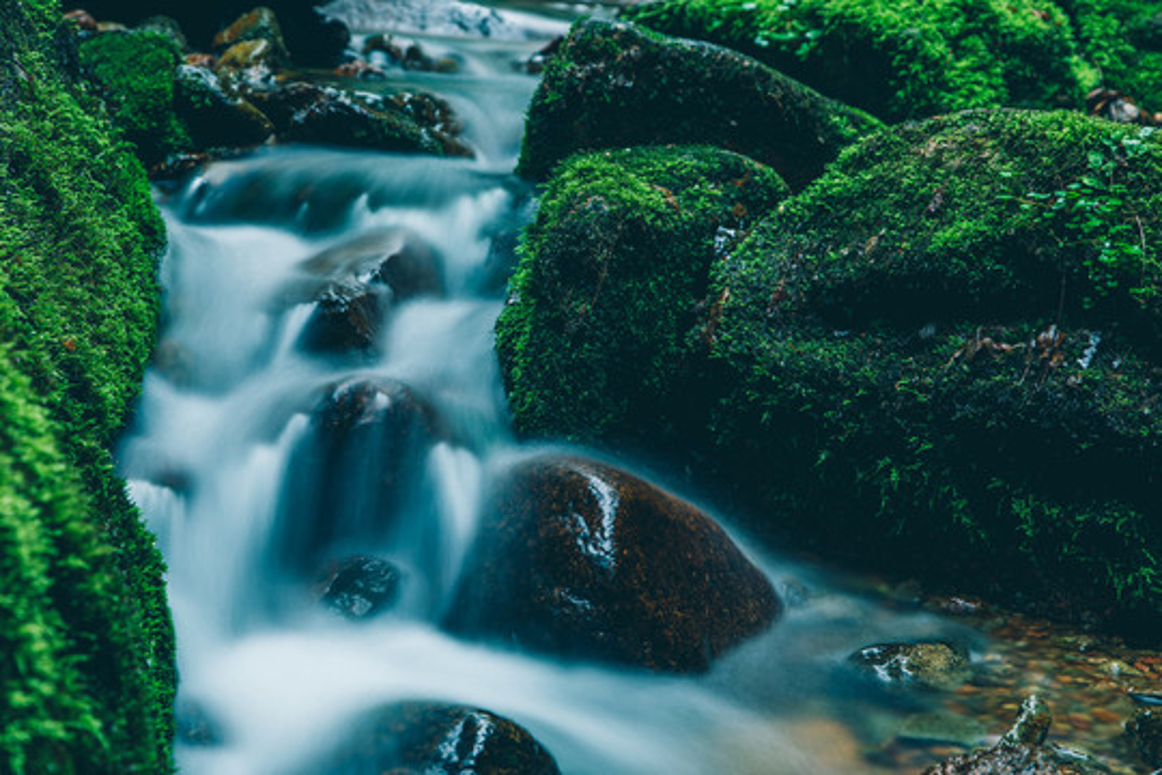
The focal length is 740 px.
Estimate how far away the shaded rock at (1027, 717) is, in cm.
285.5
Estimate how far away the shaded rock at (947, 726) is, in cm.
315.6
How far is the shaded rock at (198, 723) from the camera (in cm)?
298.8
